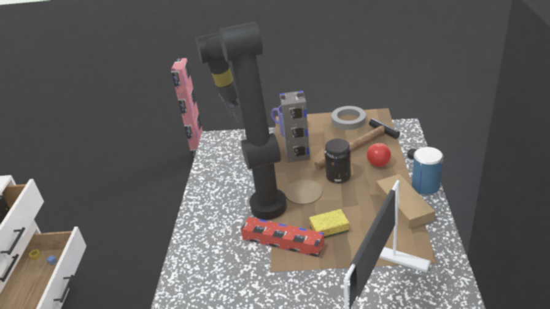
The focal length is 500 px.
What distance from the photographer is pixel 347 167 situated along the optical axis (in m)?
1.393

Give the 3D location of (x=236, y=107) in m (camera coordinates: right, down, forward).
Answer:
(-0.115, -0.141, 1.510)

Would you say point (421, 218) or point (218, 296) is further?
point (421, 218)

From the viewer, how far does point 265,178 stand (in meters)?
1.269

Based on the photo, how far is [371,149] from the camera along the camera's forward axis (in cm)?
143.9

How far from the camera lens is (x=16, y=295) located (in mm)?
1872

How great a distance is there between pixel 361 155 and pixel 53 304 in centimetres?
118.5

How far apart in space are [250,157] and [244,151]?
3.0 centimetres

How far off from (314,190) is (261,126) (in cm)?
29.6

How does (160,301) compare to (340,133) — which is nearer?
(160,301)

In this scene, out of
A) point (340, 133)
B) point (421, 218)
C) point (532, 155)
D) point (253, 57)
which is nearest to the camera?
point (253, 57)

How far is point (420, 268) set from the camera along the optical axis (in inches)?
44.73

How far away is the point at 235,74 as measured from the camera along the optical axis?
115.8cm

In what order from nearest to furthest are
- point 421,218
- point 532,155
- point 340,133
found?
point 421,218, point 532,155, point 340,133

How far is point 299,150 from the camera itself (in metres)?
1.502

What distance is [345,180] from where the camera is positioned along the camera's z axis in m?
1.413

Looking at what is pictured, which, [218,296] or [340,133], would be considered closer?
[218,296]

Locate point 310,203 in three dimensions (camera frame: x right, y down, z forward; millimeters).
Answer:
(97, 132, 1364)

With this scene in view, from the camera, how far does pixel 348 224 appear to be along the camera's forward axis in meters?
1.252

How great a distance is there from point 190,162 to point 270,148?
1762 mm

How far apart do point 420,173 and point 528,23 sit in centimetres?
49.0

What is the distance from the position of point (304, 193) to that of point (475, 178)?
1.485 meters

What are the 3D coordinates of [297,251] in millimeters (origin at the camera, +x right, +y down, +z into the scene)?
(54, 236, 1221)
